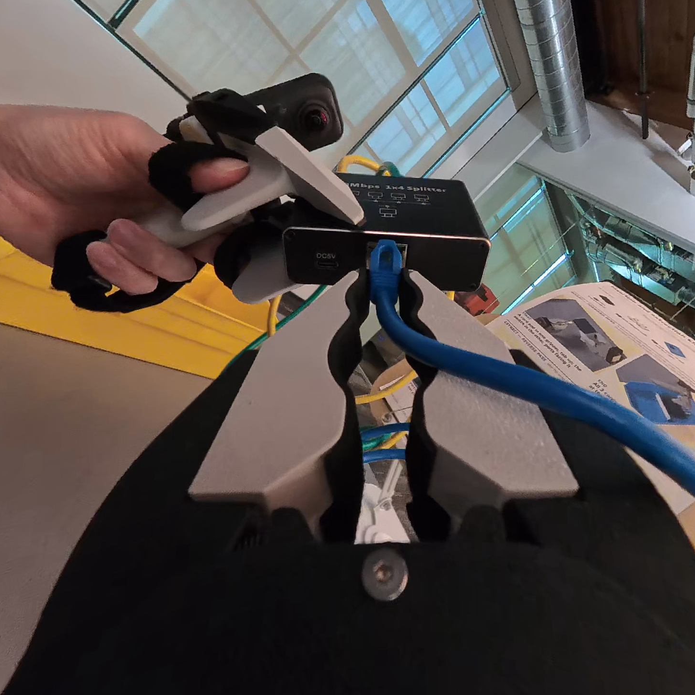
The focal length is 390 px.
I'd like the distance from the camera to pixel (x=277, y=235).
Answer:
20.8 centimetres.
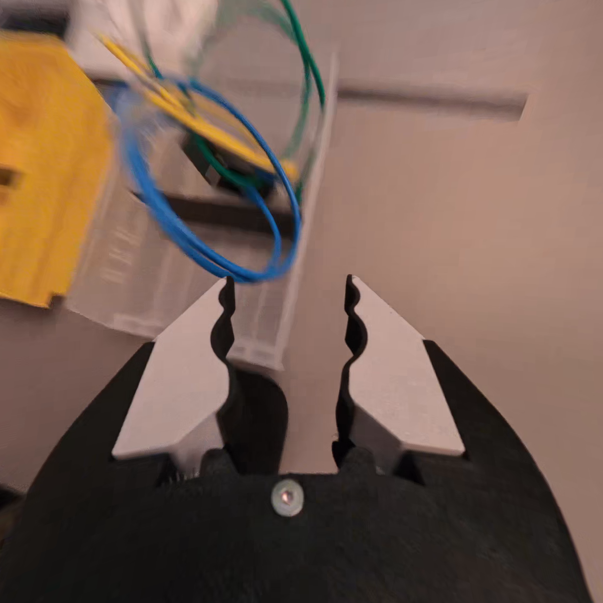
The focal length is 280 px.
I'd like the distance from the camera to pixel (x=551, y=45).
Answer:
34.9 centimetres.
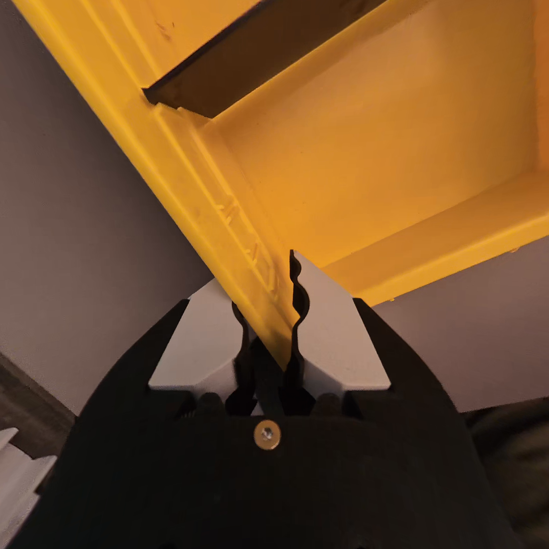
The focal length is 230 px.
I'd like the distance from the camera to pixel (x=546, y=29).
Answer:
13.1 centimetres.
